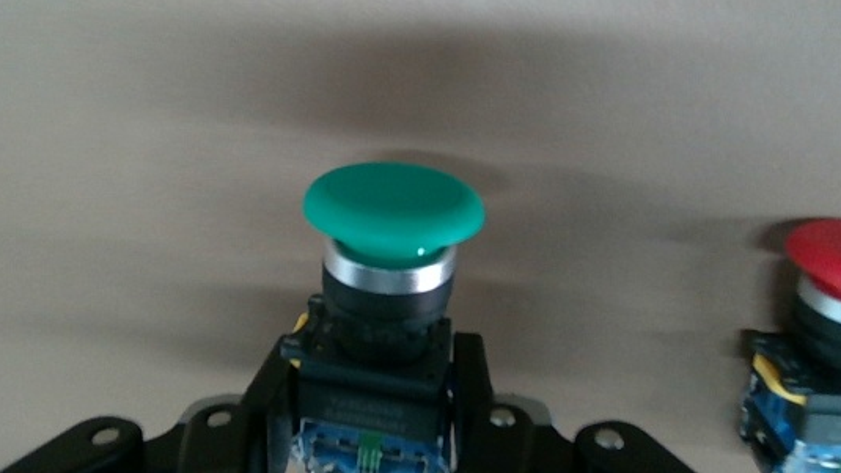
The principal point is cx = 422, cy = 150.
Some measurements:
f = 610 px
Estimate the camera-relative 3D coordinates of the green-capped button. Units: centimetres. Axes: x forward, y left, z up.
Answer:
12.8, 0.6, -1.3
